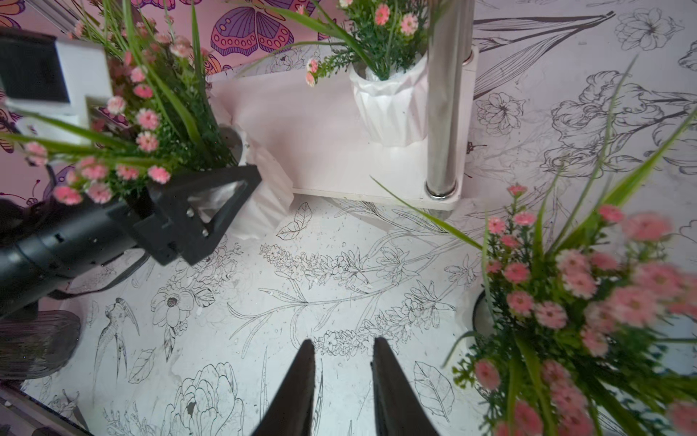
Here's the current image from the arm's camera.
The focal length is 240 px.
**Question:** Tell me the distance between the camera and the point at [582, 130].
(A) 10.8 inches (B) 52.1 inches (C) 23.8 inches (D) 4.9 inches
**Answer:** A

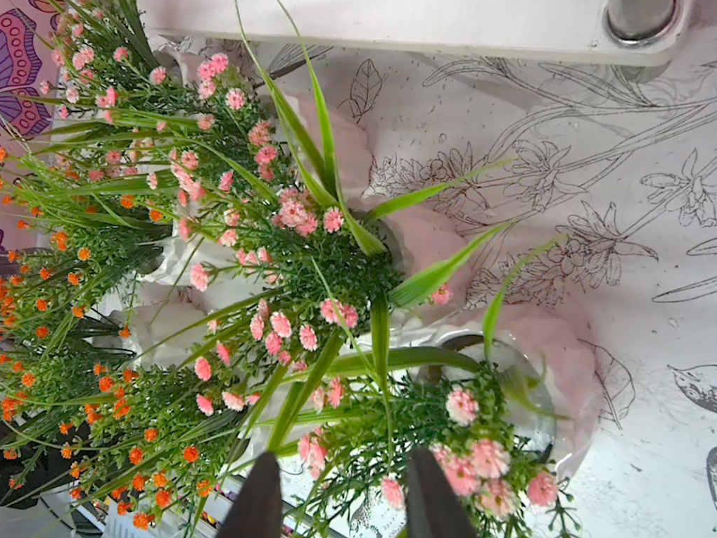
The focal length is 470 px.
**Question:** Tell me the distance between the camera and the point at [364, 513].
(A) 35.6 inches (B) 9.6 inches (C) 14.9 inches (D) 23.0 inches
**Answer:** C

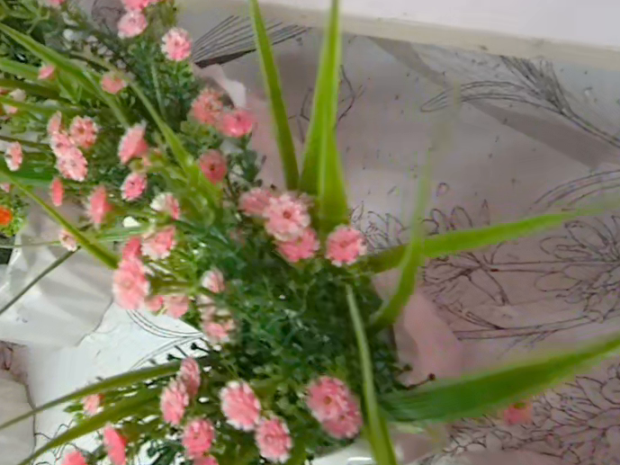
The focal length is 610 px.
**Question:** Tell me the distance between the camera and the point at [176, 237].
(A) 6.1 inches (B) 15.1 inches (C) 9.6 inches (D) 3.8 inches
**Answer:** A

